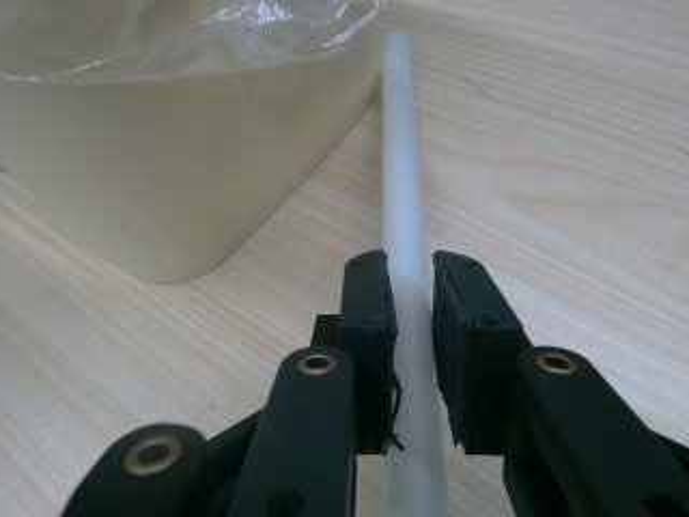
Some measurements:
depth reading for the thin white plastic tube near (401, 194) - 14.5 cm.
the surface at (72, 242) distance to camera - 18.0 cm.
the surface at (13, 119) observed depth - 10.5 cm.
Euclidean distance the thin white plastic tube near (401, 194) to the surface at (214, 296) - 7.2 cm.
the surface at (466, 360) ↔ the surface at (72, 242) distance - 16.3 cm.
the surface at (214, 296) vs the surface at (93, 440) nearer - The surface at (93, 440).
